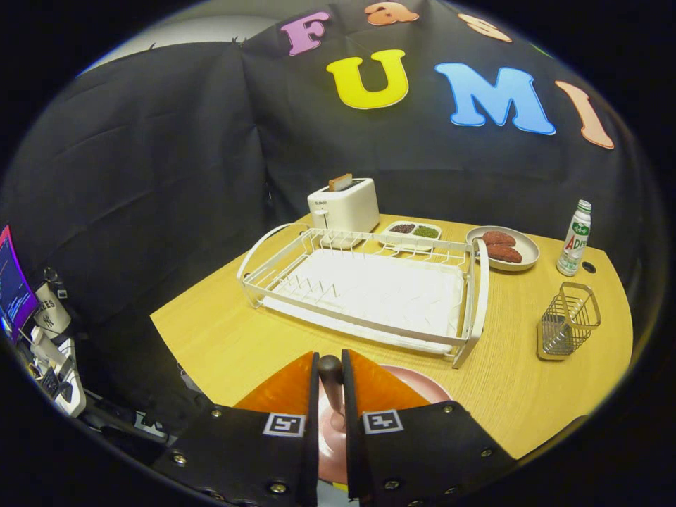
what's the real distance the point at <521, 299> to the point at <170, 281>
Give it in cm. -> 114.9 centimetres
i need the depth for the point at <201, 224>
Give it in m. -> 0.853 metres
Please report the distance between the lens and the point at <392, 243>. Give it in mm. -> 560 millimetres
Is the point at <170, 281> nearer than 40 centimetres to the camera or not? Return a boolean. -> false
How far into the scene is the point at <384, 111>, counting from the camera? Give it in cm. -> 63.3 centimetres
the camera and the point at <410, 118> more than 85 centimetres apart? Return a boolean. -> false
